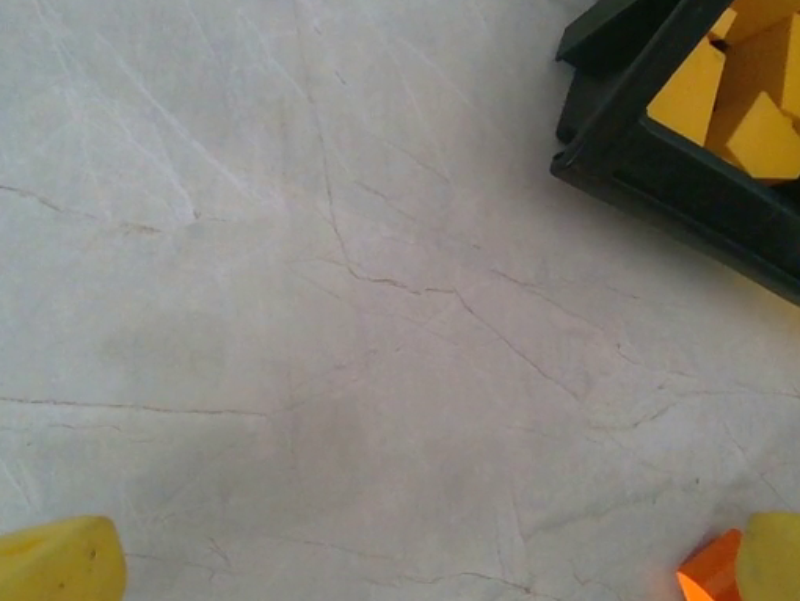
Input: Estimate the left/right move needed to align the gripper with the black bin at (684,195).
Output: That's 82 mm right.
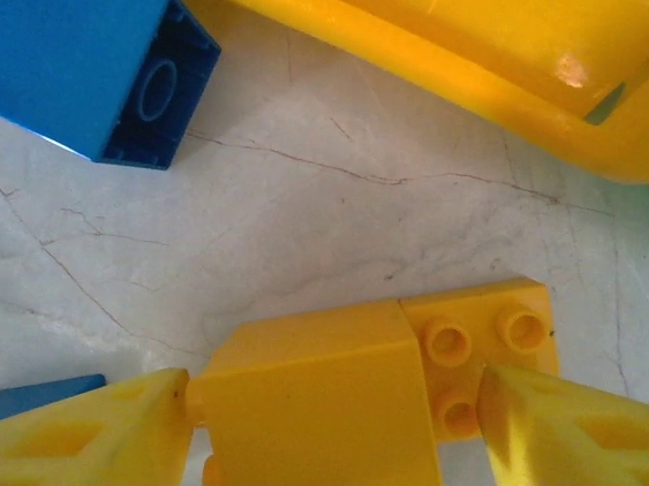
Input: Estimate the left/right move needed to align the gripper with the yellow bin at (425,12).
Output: That's 13 mm right.
